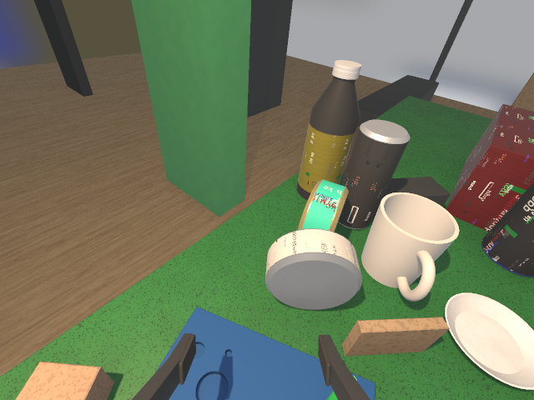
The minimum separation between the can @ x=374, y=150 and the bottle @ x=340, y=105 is 1.4 cm.
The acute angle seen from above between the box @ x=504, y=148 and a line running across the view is 51 degrees.
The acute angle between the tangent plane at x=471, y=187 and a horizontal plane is 90 degrees.
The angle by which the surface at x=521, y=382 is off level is 42 degrees.
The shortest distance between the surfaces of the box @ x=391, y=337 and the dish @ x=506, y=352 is 2.7 cm.
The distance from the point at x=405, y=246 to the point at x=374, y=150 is 10.2 cm.
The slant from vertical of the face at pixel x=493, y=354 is 90 degrees.
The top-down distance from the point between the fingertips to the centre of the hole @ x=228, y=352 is 2.9 cm.
